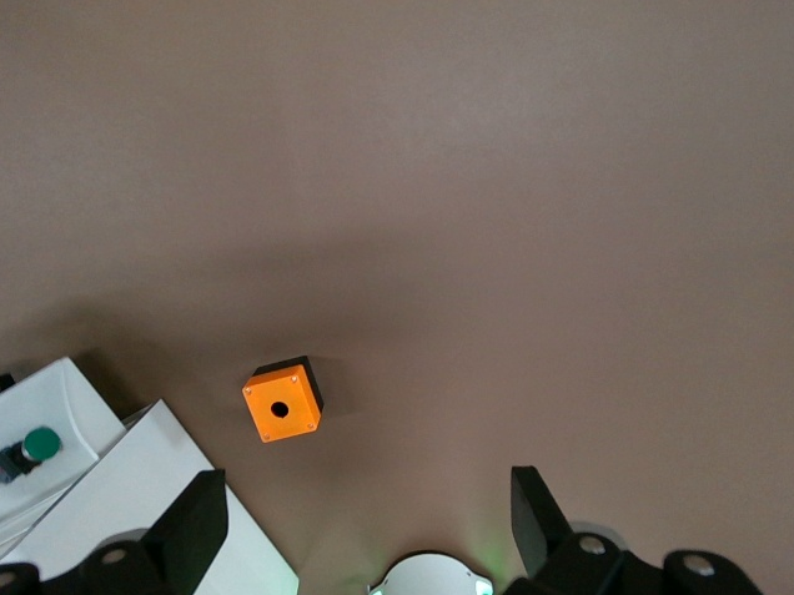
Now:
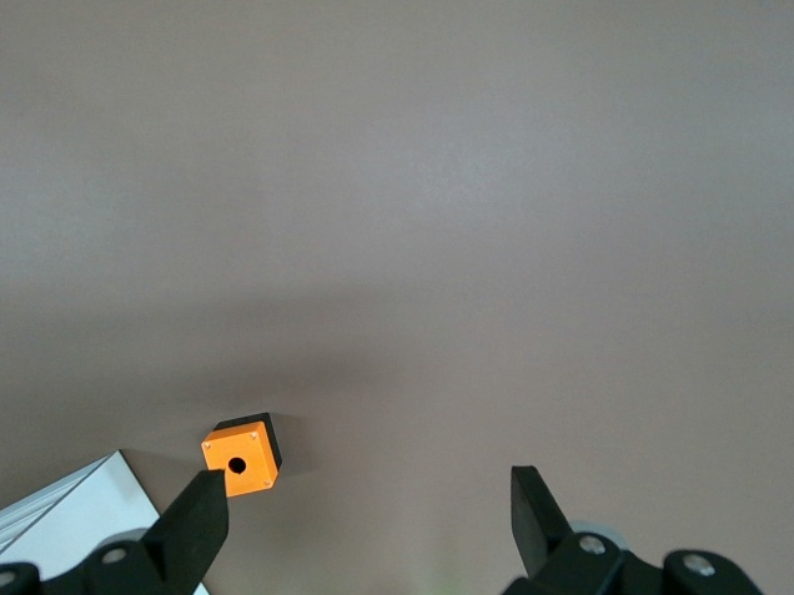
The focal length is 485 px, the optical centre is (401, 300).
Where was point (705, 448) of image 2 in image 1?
[770, 378]
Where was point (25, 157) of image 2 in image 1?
[31, 98]
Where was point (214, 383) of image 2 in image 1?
[249, 328]
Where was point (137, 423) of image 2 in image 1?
[177, 371]
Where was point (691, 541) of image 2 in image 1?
[748, 472]
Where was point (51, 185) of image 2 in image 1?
[62, 127]
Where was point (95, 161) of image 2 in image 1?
[104, 97]
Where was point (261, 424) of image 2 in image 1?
[301, 368]
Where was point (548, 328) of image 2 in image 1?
[600, 256]
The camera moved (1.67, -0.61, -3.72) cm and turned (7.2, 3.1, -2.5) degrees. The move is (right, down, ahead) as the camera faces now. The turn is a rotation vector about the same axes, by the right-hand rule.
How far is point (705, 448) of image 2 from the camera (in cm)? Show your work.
Same point in image 1: (770, 378)
Lens distortion: small
Corrected for the turn = (770, 378) rotated by (-7.2, -3.1, 2.5) degrees = (735, 453)
Parallax in x = 735 − 705 = 30 px
Pixels from centre = 735 − 401 = 334 px
Depth = (focal length × move right − pixels from centre × move ahead) / parallax = (485 × 1.67 − 334 × (-3.72)) / 30 = (809.95 − (-1242.48)) / 30 = 2052.43 / 30 = 68.4 cm
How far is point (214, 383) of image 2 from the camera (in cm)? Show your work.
Same point in image 1: (249, 328)
Lens distortion: small
Corrected for the turn = (249, 328) rotated by (-7.2, -3.1, 2.5) degrees = (215, 384)
Parallax in x = 215 − 214 = 1 px, too small to triangulate
Depth ≈ 64.3 cm
